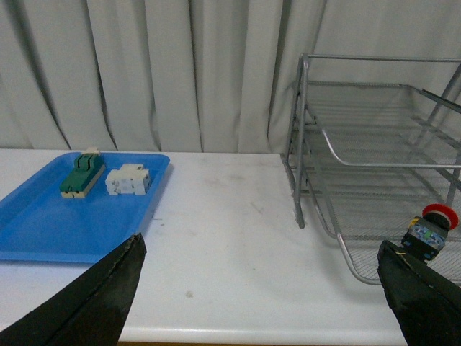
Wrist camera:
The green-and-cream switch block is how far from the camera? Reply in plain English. The green-and-cream switch block sits about 0.578 m away.
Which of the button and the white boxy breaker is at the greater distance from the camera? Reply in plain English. The farther one is the white boxy breaker.
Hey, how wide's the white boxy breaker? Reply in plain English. Approximately 0.084 m.
